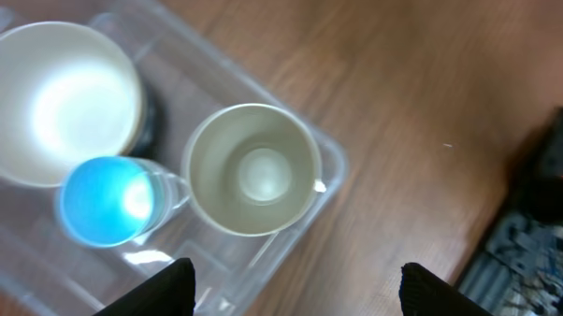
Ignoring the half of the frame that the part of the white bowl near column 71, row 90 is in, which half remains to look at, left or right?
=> right
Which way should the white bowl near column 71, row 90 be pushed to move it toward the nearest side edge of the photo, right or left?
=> left
